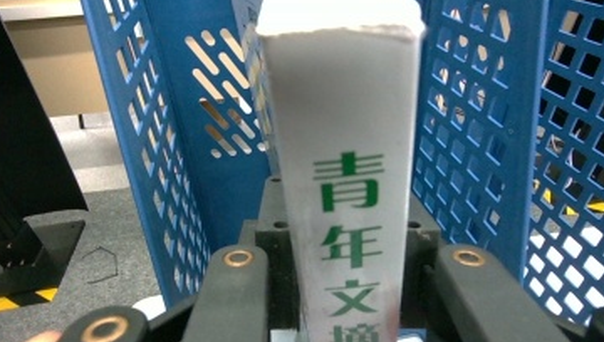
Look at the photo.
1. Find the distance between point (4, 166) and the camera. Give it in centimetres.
104.3
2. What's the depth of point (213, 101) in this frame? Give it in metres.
0.231
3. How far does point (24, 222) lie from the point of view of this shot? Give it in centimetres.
115.4
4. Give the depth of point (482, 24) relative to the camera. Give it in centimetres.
18.2
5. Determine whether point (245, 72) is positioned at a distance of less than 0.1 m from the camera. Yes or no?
no
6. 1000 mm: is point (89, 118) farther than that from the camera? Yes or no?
yes
